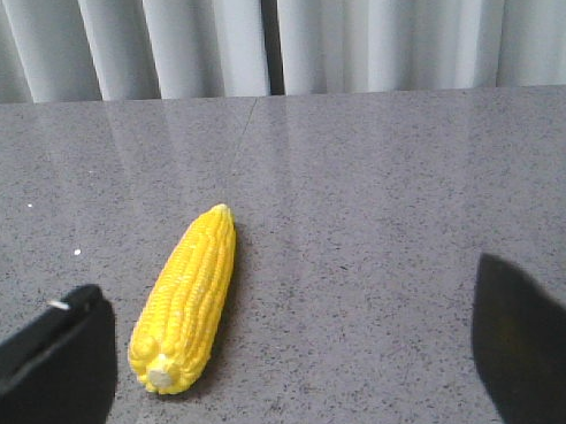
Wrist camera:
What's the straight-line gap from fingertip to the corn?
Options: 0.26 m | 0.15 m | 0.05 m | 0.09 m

0.26 m

